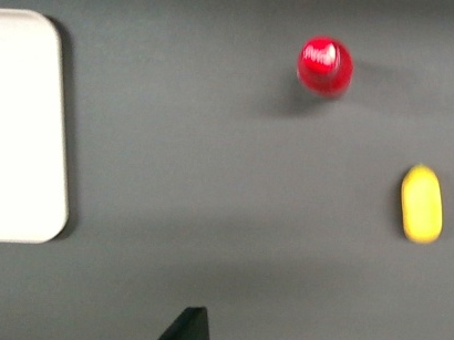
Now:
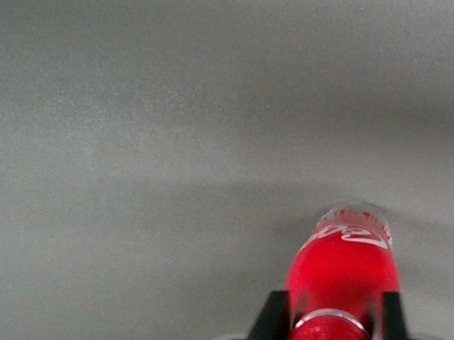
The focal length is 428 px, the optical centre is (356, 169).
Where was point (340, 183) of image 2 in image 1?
hidden
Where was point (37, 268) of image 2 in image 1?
[136, 109]
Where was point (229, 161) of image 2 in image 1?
[252, 34]
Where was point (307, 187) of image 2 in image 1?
[300, 47]
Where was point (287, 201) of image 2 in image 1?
[289, 56]
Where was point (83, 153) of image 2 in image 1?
[160, 34]
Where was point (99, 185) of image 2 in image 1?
[171, 54]
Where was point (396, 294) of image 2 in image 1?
on the gripper
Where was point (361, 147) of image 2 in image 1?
[332, 21]
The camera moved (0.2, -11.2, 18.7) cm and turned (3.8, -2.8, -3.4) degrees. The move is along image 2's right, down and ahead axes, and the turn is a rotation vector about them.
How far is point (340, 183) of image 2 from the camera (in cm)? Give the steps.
In image 1: hidden, so can't triangulate
Depth ≈ 26.9 cm
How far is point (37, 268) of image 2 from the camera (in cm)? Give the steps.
In image 1: (136, 109)
Lens distortion: small
With the camera's turn undone = (136, 109) rotated by (-3.8, 2.8, 3.4) degrees = (166, 127)
Disparity in y = 127 - 268 = -141 px
Pixels from centre = 127 - 169 = -42 px
Depth = (focal length × move down - pixels from centre × move ahead) / disparity = (428 × (-11.2) - (-42) × 18.7) / (-141) = (-4793.6 - (-785.4)) / (-141) = -4008.2 / (-141) = 28.4 cm
